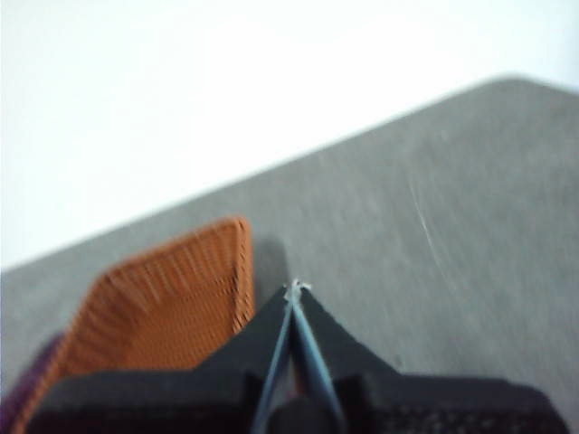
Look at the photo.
Input: How much distance lies between the spot at pixel (137, 56) and the spot at pixel (200, 32), point to point? Give it in millimeters.
Output: Straight-line distance, the spot at pixel (137, 56) to the spot at pixel (200, 32): 107 mm.
Input: Please tell me the depth of the spot at pixel (137, 56) as seen from the camera. Give it in millimeters.
Output: Seen from the camera, the spot at pixel (137, 56) lies at a depth of 646 mm.
Input: closest to cam between the spot at pixel (438, 320) and the spot at pixel (169, 136)?
Output: For the spot at pixel (438, 320) versus the spot at pixel (169, 136), closer to the camera is the spot at pixel (438, 320).
Input: Could you work out the distance between the spot at pixel (286, 336) and the spot at pixel (419, 157)? Give it in millimeters.
Output: The Euclidean distance from the spot at pixel (286, 336) to the spot at pixel (419, 157) measures 522 mm.
Input: distance from camera to the spot at pixel (563, 155)? Give it in millimeters.
Output: Seen from the camera, the spot at pixel (563, 155) lies at a depth of 464 mm.
Input: What's the 3D distance the spot at pixel (438, 320) to the spot at pixel (563, 155)? Give it in millimeters.
Output: The spot at pixel (563, 155) lies at a distance from the spot at pixel (438, 320) of about 277 mm.
Input: How far away does the spot at pixel (200, 32) sit from the point where this was shot? Give it in millimeters.
Output: The camera depth at the spot at pixel (200, 32) is 639 mm.
Input: Guess how far the spot at pixel (286, 336) is from the lens. Give it in millimeters.
Output: The estimated depth of the spot at pixel (286, 336) from the camera is 106 mm.
